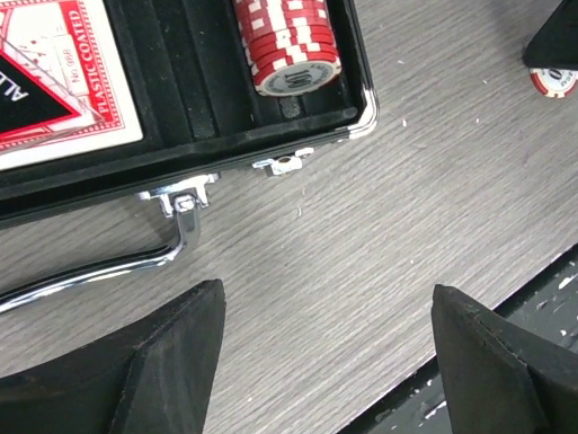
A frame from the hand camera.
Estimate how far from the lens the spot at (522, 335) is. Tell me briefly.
It's about 9.1 centimeters away.
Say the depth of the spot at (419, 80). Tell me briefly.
Its depth is about 27.1 centimeters.
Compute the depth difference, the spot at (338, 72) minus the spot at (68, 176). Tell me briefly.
About 3.5 centimeters.
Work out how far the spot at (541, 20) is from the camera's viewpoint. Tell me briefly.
Its depth is about 29.2 centimeters.
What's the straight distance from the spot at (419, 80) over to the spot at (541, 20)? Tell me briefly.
9.8 centimeters or so.
